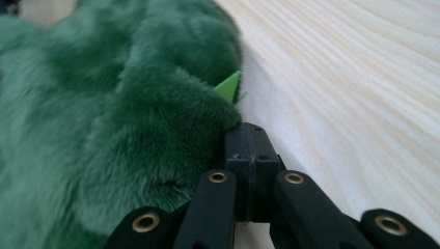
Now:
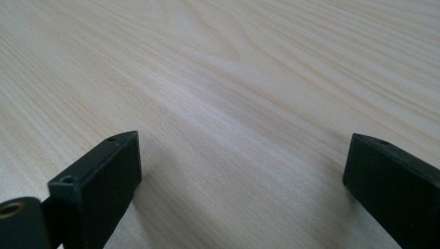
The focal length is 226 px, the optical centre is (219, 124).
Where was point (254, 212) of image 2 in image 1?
out of view
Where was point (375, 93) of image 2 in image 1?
out of view
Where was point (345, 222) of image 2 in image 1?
out of view
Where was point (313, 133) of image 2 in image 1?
out of view
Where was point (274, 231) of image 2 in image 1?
out of view
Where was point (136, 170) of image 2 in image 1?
on the gripper
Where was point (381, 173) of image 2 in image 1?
on the gripper
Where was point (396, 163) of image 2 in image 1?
on the gripper
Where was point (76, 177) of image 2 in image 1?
on the gripper
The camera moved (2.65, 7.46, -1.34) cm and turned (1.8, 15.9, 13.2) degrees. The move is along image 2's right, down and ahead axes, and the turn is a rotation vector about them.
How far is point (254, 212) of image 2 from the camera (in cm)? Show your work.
In image 1: out of view, so can't triangulate
Depth by eye ≈ 9.3 cm
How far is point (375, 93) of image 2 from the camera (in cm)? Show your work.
In image 1: out of view, so can't triangulate
Depth by eye ≈ 12.0 cm
